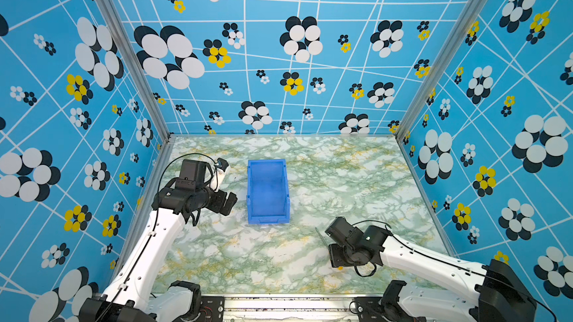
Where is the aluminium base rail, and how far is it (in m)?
(254, 320), 0.735 m
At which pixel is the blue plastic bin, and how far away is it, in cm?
(267, 189), 102.7 cm
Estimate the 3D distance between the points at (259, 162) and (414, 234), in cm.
63.9
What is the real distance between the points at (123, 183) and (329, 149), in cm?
88.8
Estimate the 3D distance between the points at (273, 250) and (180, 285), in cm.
33.3
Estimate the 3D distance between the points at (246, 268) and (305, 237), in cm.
23.7
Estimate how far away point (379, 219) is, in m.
0.942
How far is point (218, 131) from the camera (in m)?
1.254
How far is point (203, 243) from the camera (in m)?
0.888
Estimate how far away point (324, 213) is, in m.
0.959
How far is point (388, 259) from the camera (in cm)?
54.7
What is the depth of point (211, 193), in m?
0.674
